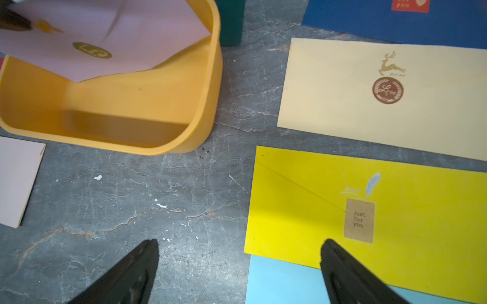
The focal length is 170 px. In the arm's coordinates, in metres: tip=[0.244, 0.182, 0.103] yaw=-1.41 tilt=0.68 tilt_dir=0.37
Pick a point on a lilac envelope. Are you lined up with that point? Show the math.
Lilac envelope: pixel (118, 39)
Going straight down, the gripper lands at: (253, 218)
Error right in the image ≈ -0.140 m
Error up in the image ≈ 0.179 m
Image right, in the arm's axes = (cos(yaw), sin(yaw)) = (cos(-1.41), sin(-1.41)) = (0.160, -0.987)
Image up, in the arm's axes = (-sin(yaw), cos(yaw)) = (0.987, 0.160)
Move = error right × image right + error up × image up = -0.140 × (0.160, -0.987) + 0.179 × (0.987, 0.160) = (0.154, 0.167) m
Target = tip + move = (0.244, 0.182) + (0.154, 0.167) = (0.398, 0.349) m
Distance to move = √(0.154² + 0.167²) = 0.227 m
Lined up (within 0.02 m)? 0.227 ≥ 0.02, so no
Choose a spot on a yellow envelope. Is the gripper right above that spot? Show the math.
Yellow envelope: pixel (369, 189)
Going straight down, the gripper lands at: (253, 218)
Error right in the image ≈ 0.121 m
Error up in the image ≈ 0.031 m
Image right, in the arm's axes = (cos(yaw), sin(yaw)) = (cos(-1.41), sin(-1.41)) = (0.160, -0.987)
Image up, in the arm's axes = (-sin(yaw), cos(yaw)) = (0.987, 0.160)
Move = error right × image right + error up × image up = 0.121 × (0.160, -0.987) + 0.031 × (0.987, 0.160) = (0.050, -0.114) m
Target = tip + move = (0.244, 0.182) + (0.050, -0.114) = (0.294, 0.068) m
Distance to move = √(0.050² + (-0.114)²) = 0.124 m
Lined up (within 0.02 m)? 0.124 ≥ 0.02, so no
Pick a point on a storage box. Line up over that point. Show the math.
Storage box: pixel (210, 79)
Going straight down, the gripper lands at: (253, 218)
Error right in the image ≈ -0.030 m
Error up in the image ≈ 0.116 m
Image right, in the arm's axes = (cos(yaw), sin(yaw)) = (cos(-1.41), sin(-1.41)) = (0.160, -0.987)
Image up, in the arm's axes = (-sin(yaw), cos(yaw)) = (0.987, 0.160)
Move = error right × image right + error up × image up = -0.030 × (0.160, -0.987) + 0.116 × (0.987, 0.160) = (0.110, 0.048) m
Target = tip + move = (0.244, 0.182) + (0.110, 0.048) = (0.354, 0.230) m
Distance to move = √(0.110² + 0.048²) = 0.120 m
Lined up to begin with (within 0.02 m)? 0.120 ≥ 0.02, so no
